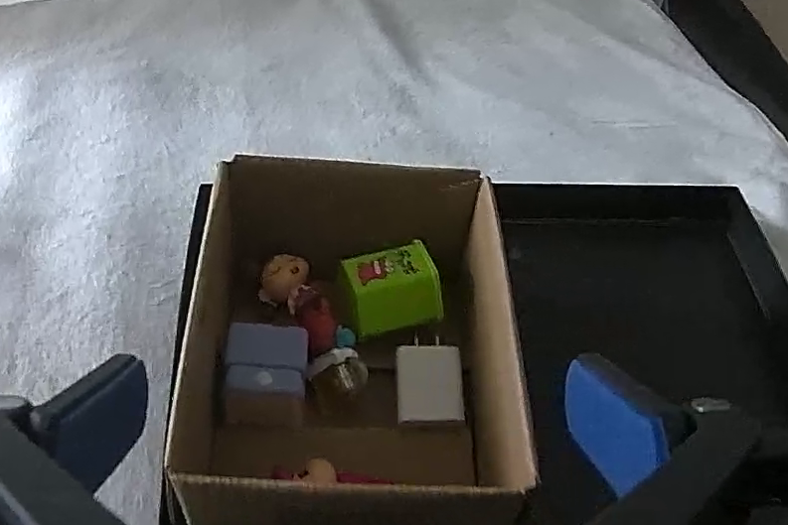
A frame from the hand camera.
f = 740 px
Q1. Sweeping the green cube-shaped toy away from the blue-grey block located at (x=267, y=354) means moving it which way in the image, left or right?
Options: right | left
A1. right

Q2. If a vertical crop line were drawn between the blue-grey block located at (x=267, y=354) and the white plug-in charger, which side, left or right, should you keep to retain the white plug-in charger?
Options: right | left
A2. right

Q3. Scanning upward from the bottom edge of the image, which of the white plug-in charger or the green cube-shaped toy do you hit first?
Options: the green cube-shaped toy | the white plug-in charger
A3. the white plug-in charger

